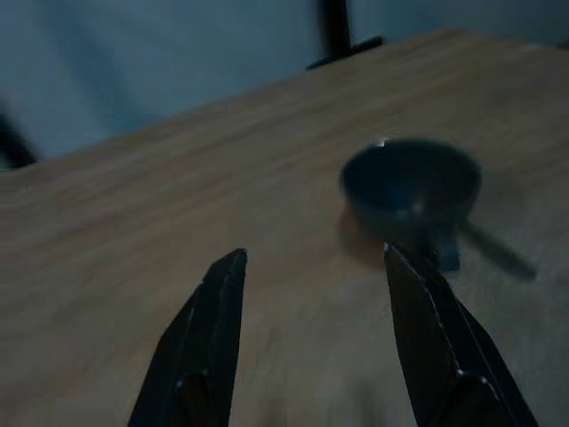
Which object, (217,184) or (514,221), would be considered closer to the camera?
(514,221)

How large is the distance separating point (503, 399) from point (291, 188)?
32.4cm

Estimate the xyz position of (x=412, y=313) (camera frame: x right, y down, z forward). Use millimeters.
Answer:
(29, 24, 85)

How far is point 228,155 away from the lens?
17.83 inches

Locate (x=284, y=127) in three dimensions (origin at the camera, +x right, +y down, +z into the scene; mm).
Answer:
(-6, -112, 481)

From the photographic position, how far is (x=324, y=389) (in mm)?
220

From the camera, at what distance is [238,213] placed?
0.36 meters

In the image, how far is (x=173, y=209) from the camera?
0.38 m

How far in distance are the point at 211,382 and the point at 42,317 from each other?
307mm

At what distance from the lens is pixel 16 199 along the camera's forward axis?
1.502ft

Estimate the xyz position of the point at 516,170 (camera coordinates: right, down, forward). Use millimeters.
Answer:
(211, -39, 336)

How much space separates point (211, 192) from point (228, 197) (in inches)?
1.01

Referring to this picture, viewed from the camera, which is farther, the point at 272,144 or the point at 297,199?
the point at 272,144

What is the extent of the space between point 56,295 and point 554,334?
37.6 cm

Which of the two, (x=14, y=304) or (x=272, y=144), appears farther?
(x=272, y=144)

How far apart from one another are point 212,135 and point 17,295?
0.939 ft

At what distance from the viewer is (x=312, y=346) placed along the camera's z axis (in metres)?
0.24

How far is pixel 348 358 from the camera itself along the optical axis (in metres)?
0.23

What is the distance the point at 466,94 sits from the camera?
461 mm

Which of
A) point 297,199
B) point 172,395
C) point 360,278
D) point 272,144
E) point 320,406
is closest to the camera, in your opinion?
point 172,395

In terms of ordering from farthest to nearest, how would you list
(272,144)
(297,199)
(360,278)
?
(272,144) > (297,199) > (360,278)

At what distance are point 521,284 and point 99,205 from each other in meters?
0.42

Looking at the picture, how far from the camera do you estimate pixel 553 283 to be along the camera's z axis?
0.24 m
